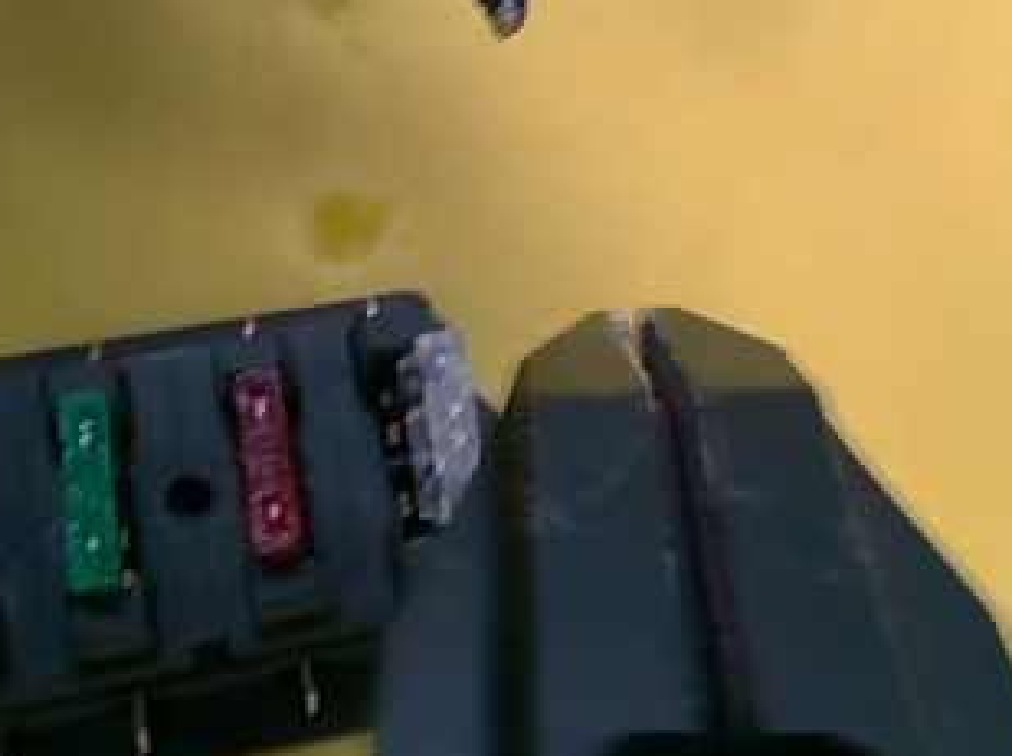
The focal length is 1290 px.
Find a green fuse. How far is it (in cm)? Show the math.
Location: (83, 410)
Endpoints: (83, 393), (96, 592)
Size in the image = sqrt((96 - 83)^2 + (592 - 393)^2) = 199 px
True size: about 2.1 cm
Depth = focal length * true size / size in the image = 1290 * 2.1 / 199 = 13.6 cm
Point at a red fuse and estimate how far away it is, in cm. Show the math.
Location: (273, 508)
Endpoints: (251, 370), (283, 567)
Size in the image = sqrt((283 - 251)^2 + (567 - 370)^2) = 200 px
True size: about 2.2 cm
Depth = focal length * true size / size in the image = 1290 * 2.2 / 200 = 14.2 cm
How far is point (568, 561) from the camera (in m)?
0.065
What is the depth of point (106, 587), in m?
0.132
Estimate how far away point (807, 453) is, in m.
0.075
